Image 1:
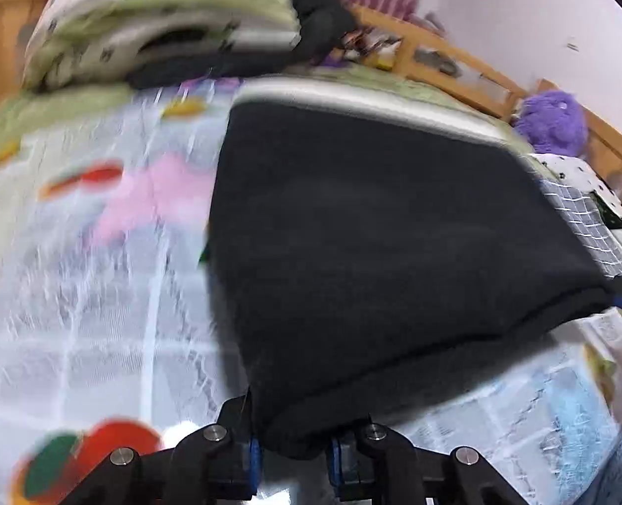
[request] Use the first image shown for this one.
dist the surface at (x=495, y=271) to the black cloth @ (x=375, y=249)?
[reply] About 76 mm
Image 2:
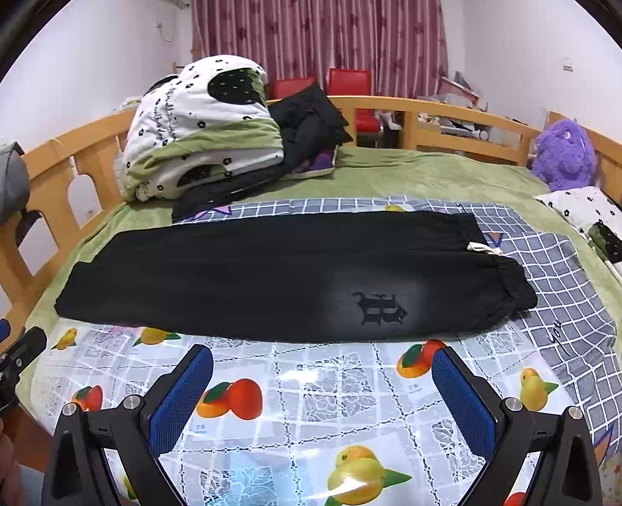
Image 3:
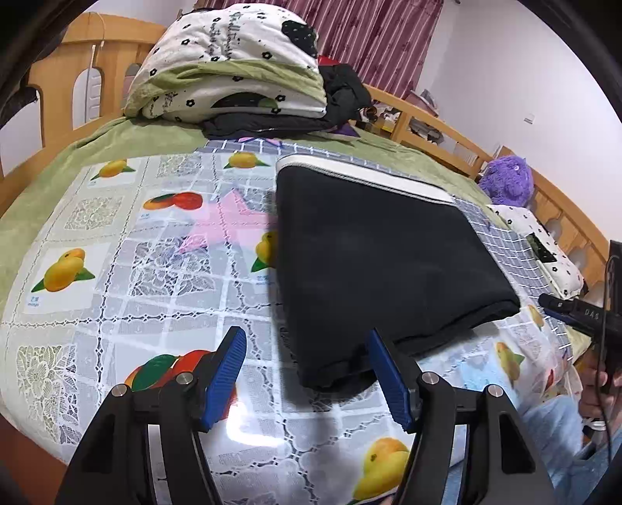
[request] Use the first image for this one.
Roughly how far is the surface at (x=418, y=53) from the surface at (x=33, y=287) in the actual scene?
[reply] About 2414 mm
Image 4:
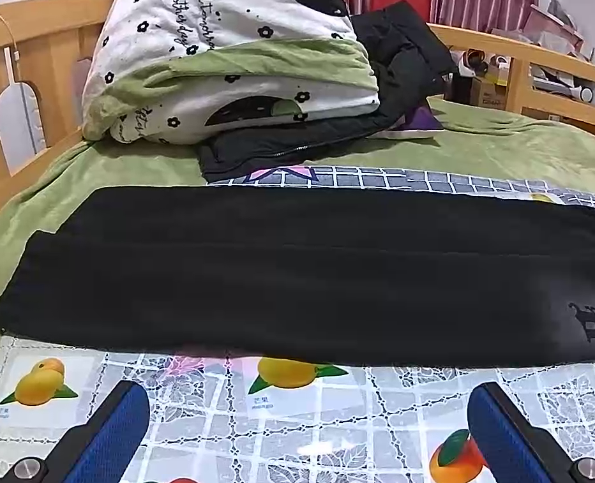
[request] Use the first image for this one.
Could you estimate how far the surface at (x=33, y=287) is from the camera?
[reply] About 119 mm
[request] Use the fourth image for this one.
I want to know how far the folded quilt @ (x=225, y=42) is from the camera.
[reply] About 644 mm
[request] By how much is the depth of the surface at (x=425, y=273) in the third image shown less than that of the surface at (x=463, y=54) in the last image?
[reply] 1534 mm
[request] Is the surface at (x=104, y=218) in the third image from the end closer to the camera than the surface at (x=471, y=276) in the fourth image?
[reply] No
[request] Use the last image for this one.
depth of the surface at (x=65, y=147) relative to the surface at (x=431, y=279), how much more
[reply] About 360 mm
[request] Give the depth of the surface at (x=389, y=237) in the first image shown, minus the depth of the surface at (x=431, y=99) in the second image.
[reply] -1619 mm
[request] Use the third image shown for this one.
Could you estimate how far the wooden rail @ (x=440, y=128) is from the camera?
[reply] About 993 mm
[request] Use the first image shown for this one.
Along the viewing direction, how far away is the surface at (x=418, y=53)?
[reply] About 1779 mm
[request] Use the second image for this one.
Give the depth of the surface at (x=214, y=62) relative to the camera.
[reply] About 682 mm
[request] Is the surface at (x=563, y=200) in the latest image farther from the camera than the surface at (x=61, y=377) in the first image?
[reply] Yes
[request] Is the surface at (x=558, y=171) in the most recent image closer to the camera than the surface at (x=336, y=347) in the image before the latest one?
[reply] No
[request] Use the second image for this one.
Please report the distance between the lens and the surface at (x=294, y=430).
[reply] About 221 mm
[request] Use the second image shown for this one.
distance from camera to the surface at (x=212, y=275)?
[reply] About 404 mm
